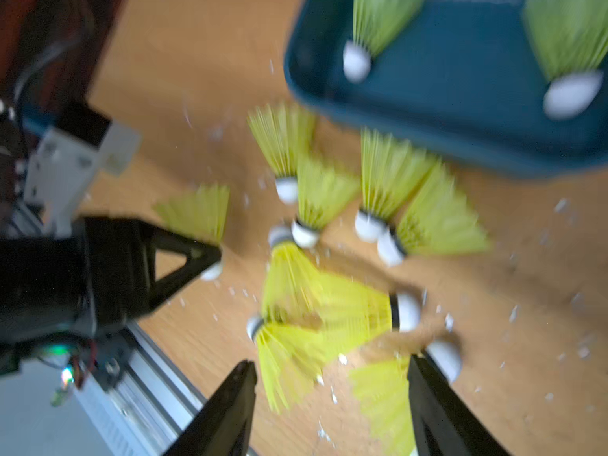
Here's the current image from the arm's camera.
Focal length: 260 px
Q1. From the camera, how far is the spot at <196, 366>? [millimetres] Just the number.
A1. 310

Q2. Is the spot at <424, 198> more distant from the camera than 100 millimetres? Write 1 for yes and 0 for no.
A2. 1

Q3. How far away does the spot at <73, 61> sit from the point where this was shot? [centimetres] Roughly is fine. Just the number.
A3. 53

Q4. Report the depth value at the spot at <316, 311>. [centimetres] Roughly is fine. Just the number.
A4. 24

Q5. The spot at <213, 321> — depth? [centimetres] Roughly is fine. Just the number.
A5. 31

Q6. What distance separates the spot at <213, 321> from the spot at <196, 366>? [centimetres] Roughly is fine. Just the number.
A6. 5

